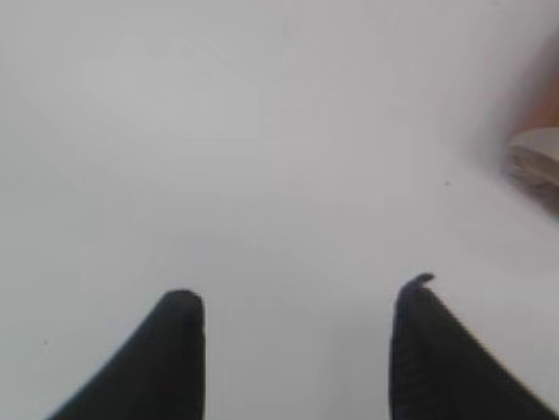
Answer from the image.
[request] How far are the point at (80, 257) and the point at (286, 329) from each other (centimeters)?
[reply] approximately 8 centimeters
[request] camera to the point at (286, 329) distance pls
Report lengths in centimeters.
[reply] approximately 29 centimeters
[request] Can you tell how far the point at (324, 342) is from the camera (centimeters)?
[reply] approximately 29 centimeters
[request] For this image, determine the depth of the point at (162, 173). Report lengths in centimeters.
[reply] approximately 29 centimeters
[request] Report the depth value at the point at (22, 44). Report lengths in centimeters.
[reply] approximately 29 centimeters
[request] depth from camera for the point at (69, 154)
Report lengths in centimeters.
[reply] approximately 29 centimeters
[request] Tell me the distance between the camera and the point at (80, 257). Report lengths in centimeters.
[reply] approximately 29 centimeters
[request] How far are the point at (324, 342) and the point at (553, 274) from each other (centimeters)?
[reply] approximately 9 centimeters
